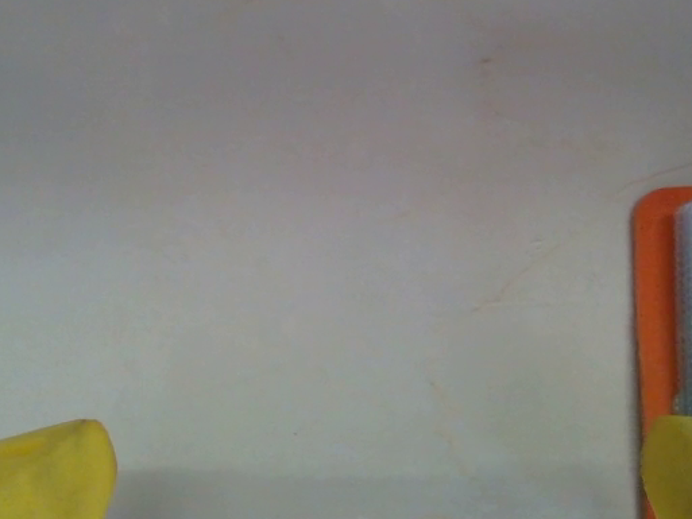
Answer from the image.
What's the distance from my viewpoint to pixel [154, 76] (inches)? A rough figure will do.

5 inches

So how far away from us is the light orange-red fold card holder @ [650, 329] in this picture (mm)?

122 millimeters

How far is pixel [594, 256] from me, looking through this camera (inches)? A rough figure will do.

5 inches

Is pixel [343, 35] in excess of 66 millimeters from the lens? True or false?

true

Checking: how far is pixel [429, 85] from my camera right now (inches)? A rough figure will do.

5 inches

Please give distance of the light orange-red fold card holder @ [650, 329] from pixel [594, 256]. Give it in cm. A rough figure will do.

2 centimeters

